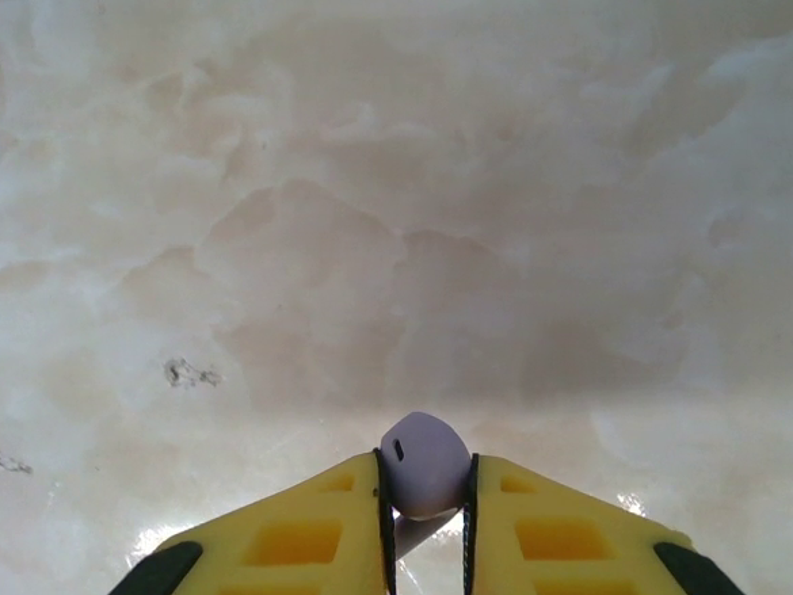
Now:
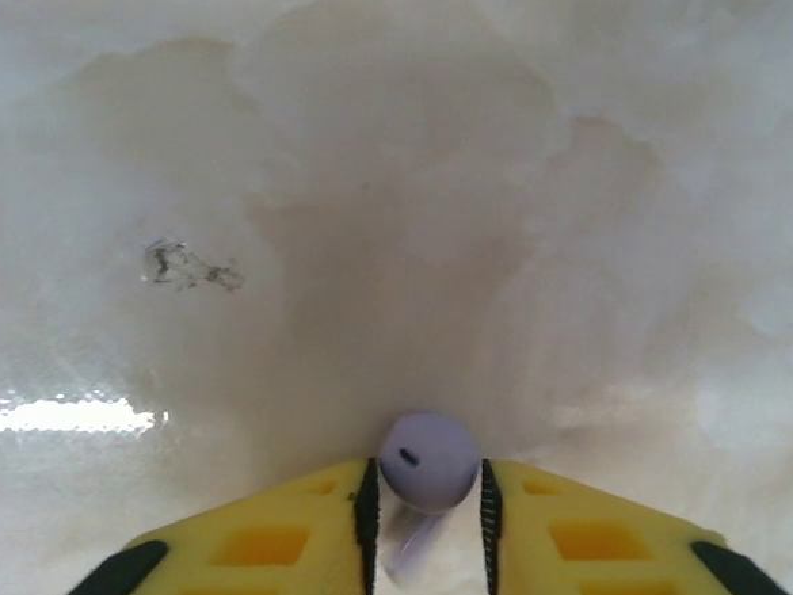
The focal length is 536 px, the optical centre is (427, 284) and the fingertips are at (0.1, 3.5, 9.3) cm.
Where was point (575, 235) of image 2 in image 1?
[432, 311]
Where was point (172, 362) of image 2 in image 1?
[189, 435]
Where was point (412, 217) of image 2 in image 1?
[313, 321]
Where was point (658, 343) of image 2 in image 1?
[534, 384]
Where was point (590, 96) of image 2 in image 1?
[412, 219]
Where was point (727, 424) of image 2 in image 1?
[640, 449]
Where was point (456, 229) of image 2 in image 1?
[343, 323]
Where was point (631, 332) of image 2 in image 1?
[505, 378]
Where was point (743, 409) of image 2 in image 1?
[650, 433]
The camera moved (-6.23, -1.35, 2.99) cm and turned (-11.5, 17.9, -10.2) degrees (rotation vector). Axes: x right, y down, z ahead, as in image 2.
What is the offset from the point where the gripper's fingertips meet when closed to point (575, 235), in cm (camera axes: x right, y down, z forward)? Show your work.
Match in image 1: (432, 311)
Lens distortion: small
Corrected for the turn = (432, 311) rotated by (11.5, -17.9, 10.2) degrees = (264, 186)
Parallax in x = 264 − 575 = -311 px
Pixels from centre = 264 − 427 = -163 px
Depth = (focal length × move right − pixels from centre × move ahead) / parallax = (536 × (-6.23) − (-163) × 2.99) / (-311) = (-3339.28 − (-487.37)) / (-311) = -2851.91 / (-311) = 9.2 cm
Right of the camera = (x − centre x) × depth / focal length = (575 − 427) × 9.2 / 536 = 2.5 cm
Down from the camera = (y − centre y) × depth / focal length = (235 − 284) × 9.2 / 536 = -0.8 cm
Offset = (right, down, depth) − fingertips = (2.5, -0.8, 9.2) − (0.1, 3.5, 9.3) = (2.4, -4.3, -0.1) cm
Would closing now pinch that exact spot? no
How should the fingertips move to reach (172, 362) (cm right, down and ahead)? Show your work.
Match in image 1: (189, 435)
Lens distortion: small
Corrected for the turn = (189, 435) rotated by (11.5, -17.9, 10.2) degrees = (-59, 275)
Parallax in x = -59 − 172 = -231 px
Pixels from centre = -59 − 427 = -486 px
Depth = (focal length × move right − pixels from centre × move ahead) / parallax = (536 × (-6.23) − (-486) × 2.99) / (-231) = (-3339.28 − (-1453.14)) / (-231) = -1886.14 / (-231) = 8.2 cm
Right of the camera = (x − centre x) × depth / focal length = (172 − 427) × 8.2 / 536 = -3.9 cm
Down from the camera = (y − centre y) × depth / focal length = (362 − 284) × 8.2 / 536 = 1.2 cm
Offset = (right, down, depth) − fingertips = (-3.9, 1.2, 8.2) − (0.1, 3.5, 9.3) = (-4.0, -2.3, -1.1) cm
Would closing now pinch that exact spot? no
